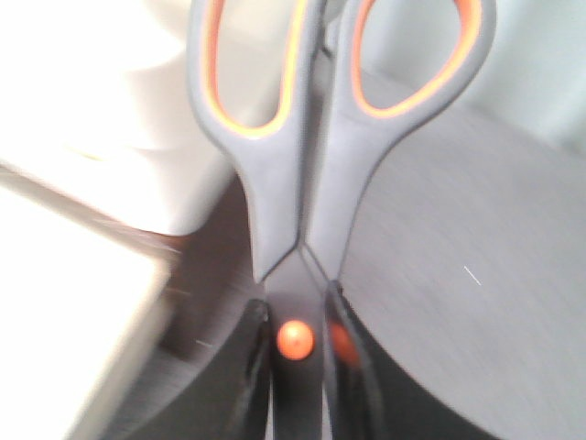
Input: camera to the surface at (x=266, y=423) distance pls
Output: 9.4 centimetres.
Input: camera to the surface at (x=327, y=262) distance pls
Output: 11.7 centimetres.
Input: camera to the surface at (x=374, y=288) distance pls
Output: 46.1 centimetres.
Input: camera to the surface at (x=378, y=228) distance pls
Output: 50.3 centimetres.
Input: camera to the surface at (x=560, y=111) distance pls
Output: 56.4 centimetres.
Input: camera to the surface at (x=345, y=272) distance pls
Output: 46.5 centimetres.
